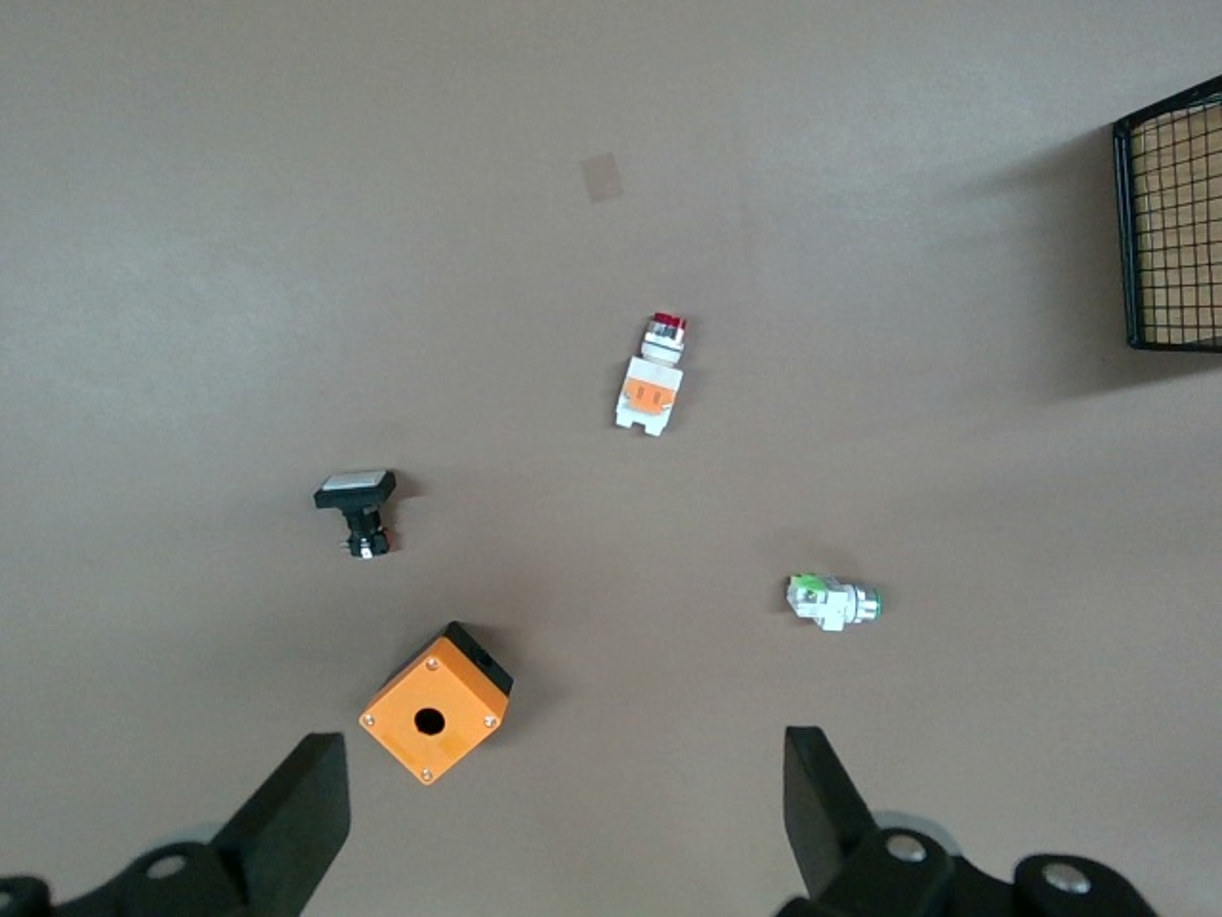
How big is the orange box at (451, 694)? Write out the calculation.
Real span ≈ 9.5 cm
Edges: (391, 753), (490, 658)
Span in the image = sqrt((490 - 391)^2 + (753 - 658)^2) = 137 px
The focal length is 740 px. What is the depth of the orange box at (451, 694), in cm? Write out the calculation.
Distance from the camera = focal length * real span / span in the image = 740 * 9.5 / 137 = 51.3 cm
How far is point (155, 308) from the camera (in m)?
0.529
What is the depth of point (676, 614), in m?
0.568
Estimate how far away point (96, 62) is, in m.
0.498
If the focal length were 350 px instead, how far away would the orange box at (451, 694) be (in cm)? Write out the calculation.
Distance from the camera = focal length * real span / span in the image = 350 * 9.5 / 137 = 24.3 cm
